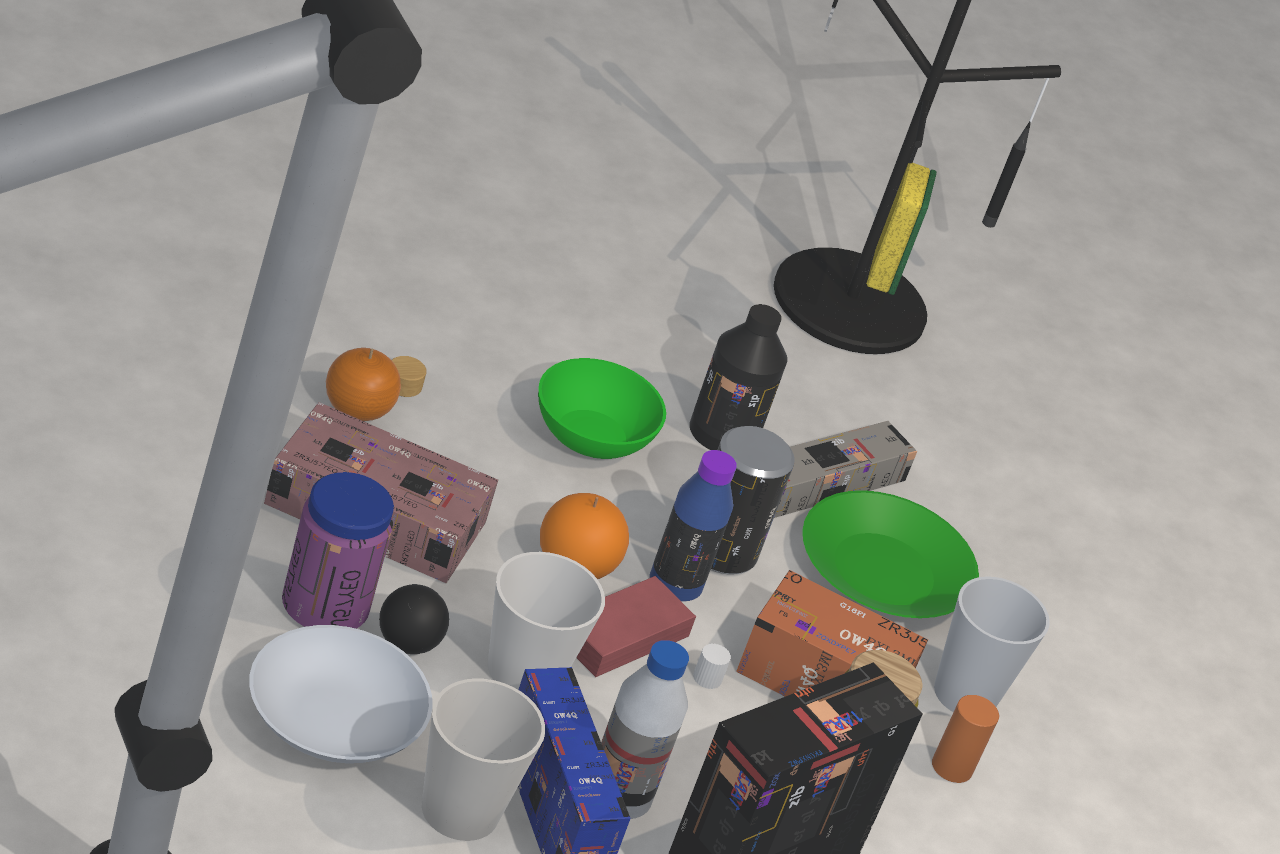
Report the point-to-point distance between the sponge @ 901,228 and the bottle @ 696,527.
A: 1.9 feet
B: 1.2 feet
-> B
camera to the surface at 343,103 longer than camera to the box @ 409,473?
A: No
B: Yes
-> A
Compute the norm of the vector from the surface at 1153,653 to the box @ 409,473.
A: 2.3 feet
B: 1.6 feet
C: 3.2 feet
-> A
